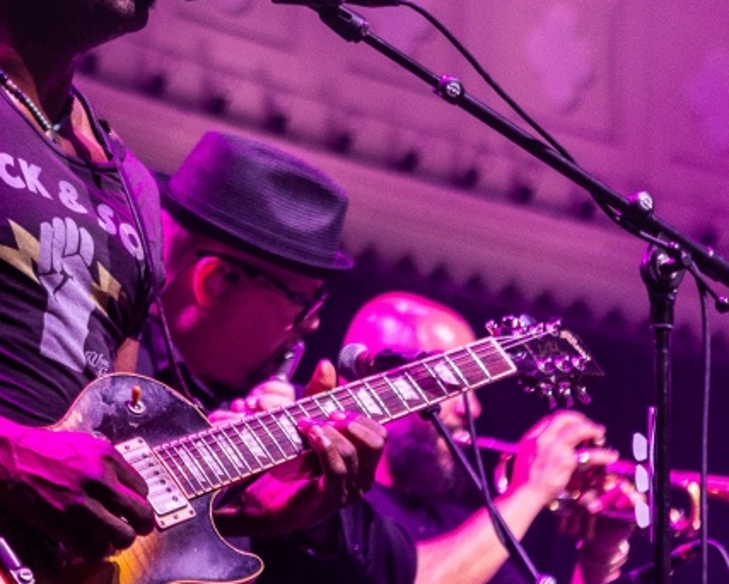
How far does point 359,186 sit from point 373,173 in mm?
112

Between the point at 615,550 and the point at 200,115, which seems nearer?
the point at 615,550

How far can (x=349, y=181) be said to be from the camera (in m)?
6.97

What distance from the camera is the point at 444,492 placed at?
4547 millimetres

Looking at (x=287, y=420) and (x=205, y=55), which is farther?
(x=205, y=55)

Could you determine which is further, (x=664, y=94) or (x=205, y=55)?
(x=664, y=94)

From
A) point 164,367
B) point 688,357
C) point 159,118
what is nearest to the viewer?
point 164,367

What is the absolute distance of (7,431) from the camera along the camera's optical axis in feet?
7.42

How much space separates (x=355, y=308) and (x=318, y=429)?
3.72 meters

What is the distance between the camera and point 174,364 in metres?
3.09

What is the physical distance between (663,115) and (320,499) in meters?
5.70

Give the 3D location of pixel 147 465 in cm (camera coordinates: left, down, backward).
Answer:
(36, 29, -261)

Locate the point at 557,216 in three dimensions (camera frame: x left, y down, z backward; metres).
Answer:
(-0.94, -0.37, -7.68)

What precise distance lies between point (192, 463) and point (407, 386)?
0.68 metres

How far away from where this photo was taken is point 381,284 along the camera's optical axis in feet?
22.1

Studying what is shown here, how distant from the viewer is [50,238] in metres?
2.55

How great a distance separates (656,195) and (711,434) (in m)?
1.27

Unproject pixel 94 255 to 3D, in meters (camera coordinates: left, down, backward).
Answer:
(0.45, -0.06, -2.63)

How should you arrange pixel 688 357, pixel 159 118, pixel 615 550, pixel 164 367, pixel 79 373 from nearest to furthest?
1. pixel 79 373
2. pixel 164 367
3. pixel 615 550
4. pixel 159 118
5. pixel 688 357

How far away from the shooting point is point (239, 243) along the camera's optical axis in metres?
3.75

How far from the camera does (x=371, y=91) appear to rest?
7257 millimetres

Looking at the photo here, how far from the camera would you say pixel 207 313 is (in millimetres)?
3707

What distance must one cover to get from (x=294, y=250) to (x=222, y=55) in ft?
10.3
